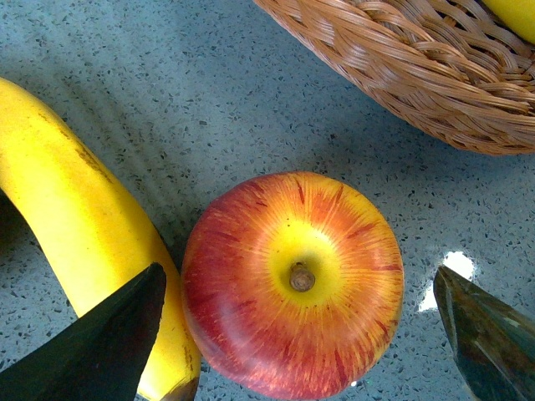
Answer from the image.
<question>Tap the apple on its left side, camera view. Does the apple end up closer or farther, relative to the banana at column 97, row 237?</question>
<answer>Farther.</answer>
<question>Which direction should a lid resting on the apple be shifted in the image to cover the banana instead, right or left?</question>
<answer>Left.</answer>
